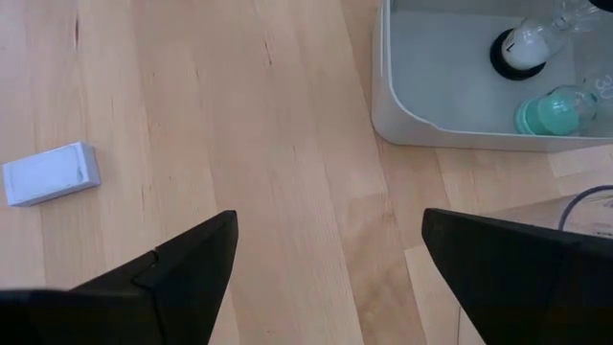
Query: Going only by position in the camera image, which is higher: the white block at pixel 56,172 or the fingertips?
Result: The white block at pixel 56,172 is higher in the camera image.
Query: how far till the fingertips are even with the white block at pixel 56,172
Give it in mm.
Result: 129 mm more.
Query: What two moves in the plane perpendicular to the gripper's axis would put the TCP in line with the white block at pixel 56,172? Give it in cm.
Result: The gripper should go 20.5 cm to the left and 2.9 cm down.
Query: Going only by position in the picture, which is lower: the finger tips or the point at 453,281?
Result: The point at 453,281 is lower in the picture.
